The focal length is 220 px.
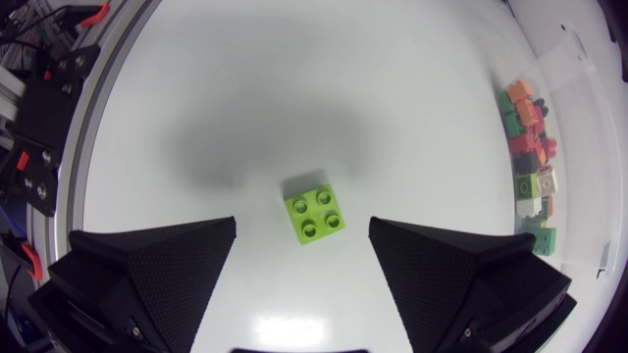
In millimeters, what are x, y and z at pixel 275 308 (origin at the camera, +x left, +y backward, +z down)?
(22, -142, 107)

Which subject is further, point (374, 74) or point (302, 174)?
point (374, 74)

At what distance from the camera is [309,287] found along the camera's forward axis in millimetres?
149

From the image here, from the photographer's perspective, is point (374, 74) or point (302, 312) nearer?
point (302, 312)

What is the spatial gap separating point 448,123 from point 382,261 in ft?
0.585

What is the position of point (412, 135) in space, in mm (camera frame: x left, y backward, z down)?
(-97, -184, -27)

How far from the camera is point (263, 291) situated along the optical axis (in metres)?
0.143

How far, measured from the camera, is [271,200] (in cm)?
15.7

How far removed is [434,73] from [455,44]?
0.099m

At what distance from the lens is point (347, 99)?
18.1cm

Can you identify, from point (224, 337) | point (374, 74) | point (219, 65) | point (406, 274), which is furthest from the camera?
point (374, 74)

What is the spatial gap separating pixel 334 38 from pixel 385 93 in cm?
7.4

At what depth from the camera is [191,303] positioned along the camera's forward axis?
60mm

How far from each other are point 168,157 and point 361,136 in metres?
0.155

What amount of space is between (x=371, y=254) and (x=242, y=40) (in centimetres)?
21.6

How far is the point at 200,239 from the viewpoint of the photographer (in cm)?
7.1

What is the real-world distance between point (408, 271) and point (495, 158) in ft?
0.790

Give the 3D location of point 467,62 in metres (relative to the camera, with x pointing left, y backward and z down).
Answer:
(-0.226, -0.225, -0.144)

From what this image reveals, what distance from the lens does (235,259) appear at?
0.477 feet

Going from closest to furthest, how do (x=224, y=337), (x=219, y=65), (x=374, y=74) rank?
(x=224, y=337) → (x=219, y=65) → (x=374, y=74)

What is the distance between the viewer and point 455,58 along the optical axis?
0.221m

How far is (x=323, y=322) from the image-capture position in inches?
5.66
